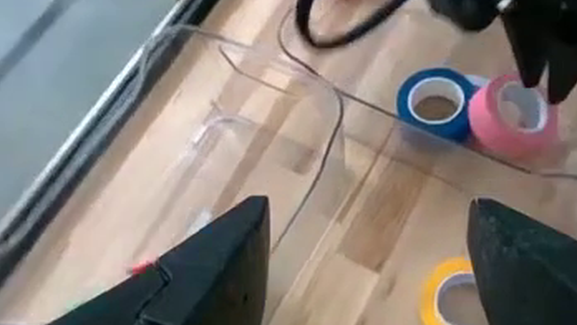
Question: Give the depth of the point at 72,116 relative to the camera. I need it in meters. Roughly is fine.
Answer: About 1.74 m from the camera.

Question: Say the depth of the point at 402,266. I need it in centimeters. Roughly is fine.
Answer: I'd say 40 cm.

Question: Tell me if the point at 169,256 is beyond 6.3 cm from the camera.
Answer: Yes

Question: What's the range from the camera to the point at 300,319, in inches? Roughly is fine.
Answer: Looks like 16 in.

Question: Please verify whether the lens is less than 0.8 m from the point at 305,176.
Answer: Yes

